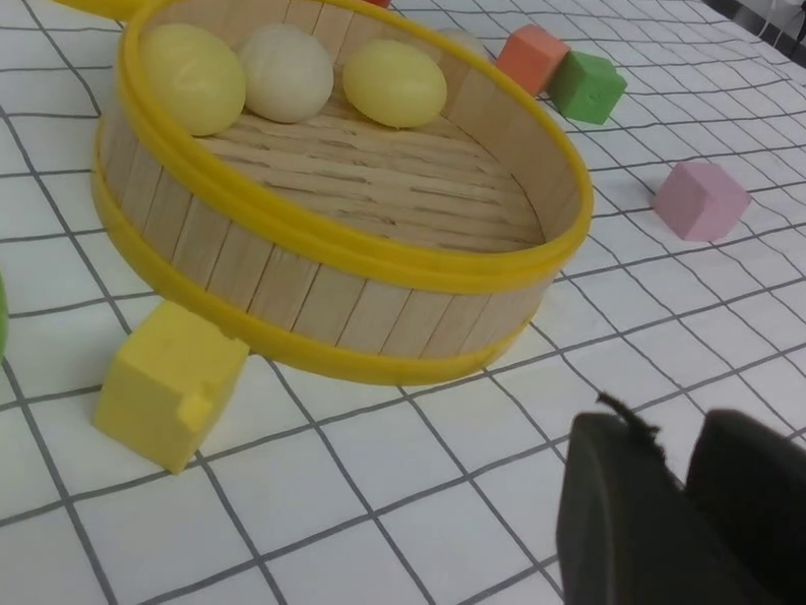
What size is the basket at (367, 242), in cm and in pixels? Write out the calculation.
True size ≈ 18.4 cm
Edge pixels: (117, 87), (547, 284)
Size in the image = √((547 - 117)² + (284 - 87)²) = 473 px
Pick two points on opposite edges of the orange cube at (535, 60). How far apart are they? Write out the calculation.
True size ≈ 3.8 cm
Edge pixels: (507, 42), (554, 73)
Size in the image = √((554 - 507)² + (73 - 42)²) = 56 px
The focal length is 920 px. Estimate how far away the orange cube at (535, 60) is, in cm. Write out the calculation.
Depth = focal length · true size / size in the image = 920 · 3.8 / 56 = 62.4 cm
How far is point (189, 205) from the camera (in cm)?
33.5
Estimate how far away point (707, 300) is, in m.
0.497
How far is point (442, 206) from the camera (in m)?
0.425
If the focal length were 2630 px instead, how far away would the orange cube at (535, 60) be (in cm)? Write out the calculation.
Depth = focal length · true size / size in the image = 2630 · 3.8 / 56 = 178.5 cm
